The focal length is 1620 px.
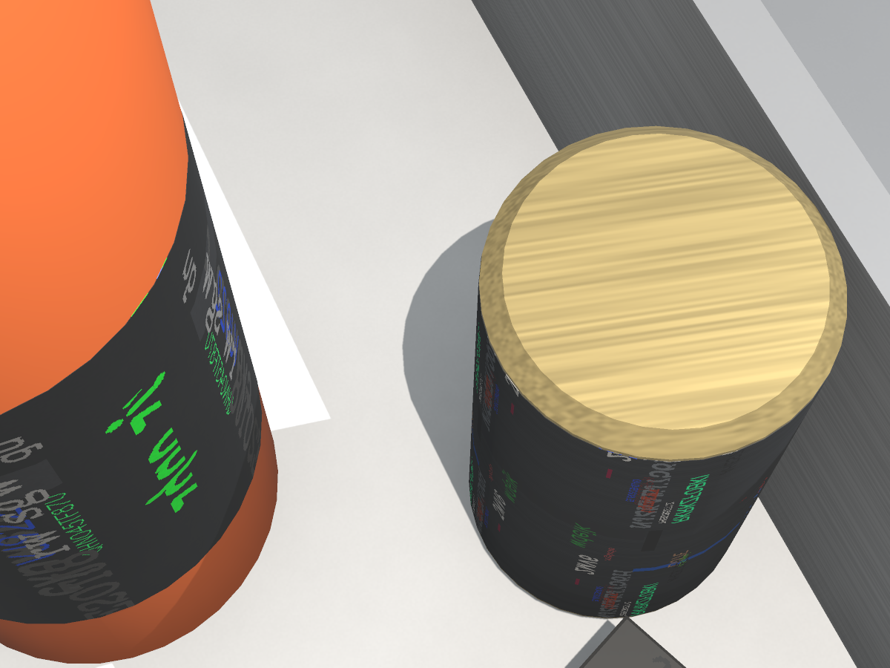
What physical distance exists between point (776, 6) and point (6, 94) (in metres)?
0.310

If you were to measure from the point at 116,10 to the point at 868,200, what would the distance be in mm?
151

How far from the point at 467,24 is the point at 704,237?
7.16 inches

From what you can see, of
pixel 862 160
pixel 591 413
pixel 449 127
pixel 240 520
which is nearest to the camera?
pixel 591 413

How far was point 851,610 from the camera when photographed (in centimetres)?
36.9

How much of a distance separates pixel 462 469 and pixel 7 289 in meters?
0.201

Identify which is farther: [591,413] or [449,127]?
[449,127]

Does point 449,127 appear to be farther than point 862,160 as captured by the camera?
Yes

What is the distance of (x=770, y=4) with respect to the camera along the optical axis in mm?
453

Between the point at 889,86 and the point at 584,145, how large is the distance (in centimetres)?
17.5

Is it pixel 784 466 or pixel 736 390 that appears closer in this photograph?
pixel 736 390

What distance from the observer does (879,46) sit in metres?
0.447

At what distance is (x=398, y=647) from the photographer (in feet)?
1.258

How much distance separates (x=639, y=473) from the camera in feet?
0.936

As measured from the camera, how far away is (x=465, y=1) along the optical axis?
17.98 inches

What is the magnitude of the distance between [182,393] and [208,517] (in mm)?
58

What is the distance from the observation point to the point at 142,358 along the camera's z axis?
26.0 centimetres

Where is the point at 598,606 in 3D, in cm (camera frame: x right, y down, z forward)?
(3.5, 6.2, 37.2)

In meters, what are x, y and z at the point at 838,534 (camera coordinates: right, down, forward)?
(0.087, 0.044, 0.357)

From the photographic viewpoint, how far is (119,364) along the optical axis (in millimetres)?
254

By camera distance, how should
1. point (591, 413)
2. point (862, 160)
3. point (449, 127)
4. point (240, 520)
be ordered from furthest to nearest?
point (449, 127)
point (240, 520)
point (862, 160)
point (591, 413)

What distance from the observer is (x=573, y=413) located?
0.914 ft

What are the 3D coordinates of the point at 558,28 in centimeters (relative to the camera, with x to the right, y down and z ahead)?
(2.8, -7.4, 39.6)
